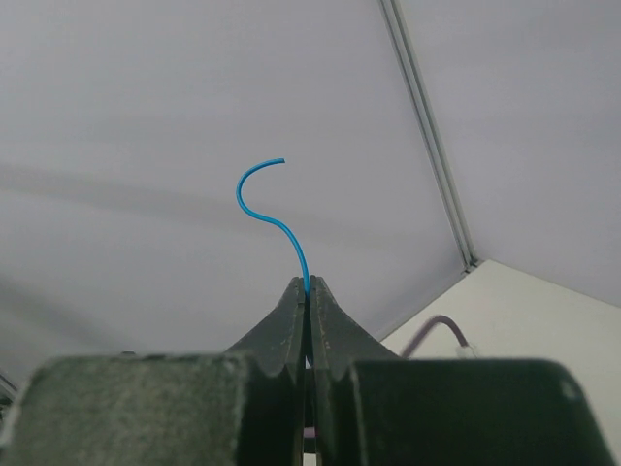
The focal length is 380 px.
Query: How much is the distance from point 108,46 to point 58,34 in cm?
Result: 6.8 cm.
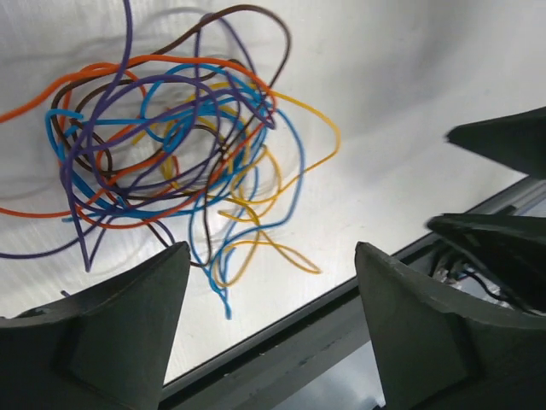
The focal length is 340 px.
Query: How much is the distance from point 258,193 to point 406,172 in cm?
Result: 15.7 cm.
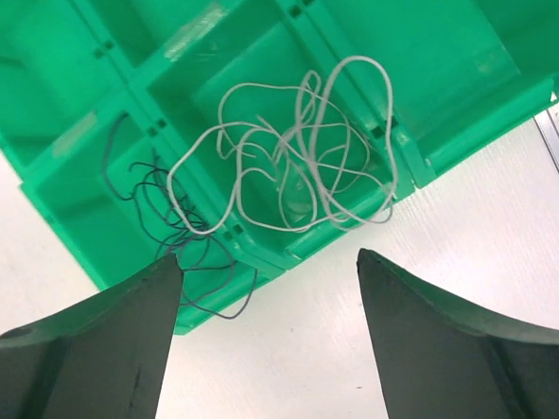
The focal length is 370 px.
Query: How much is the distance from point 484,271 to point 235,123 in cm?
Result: 24.1 cm.
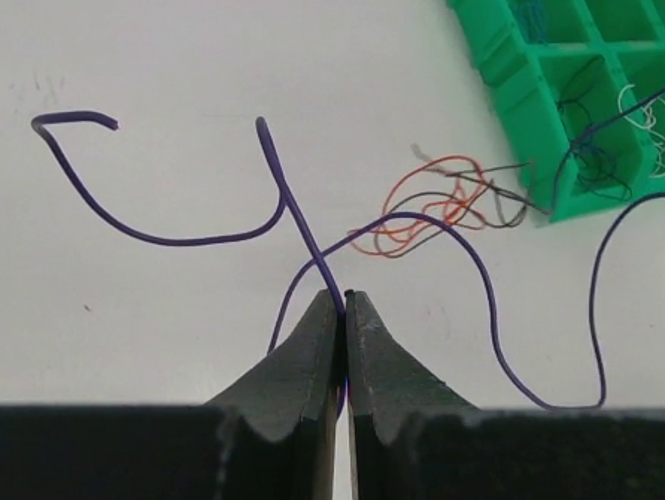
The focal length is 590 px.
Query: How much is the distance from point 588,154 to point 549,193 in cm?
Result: 10.3 cm.
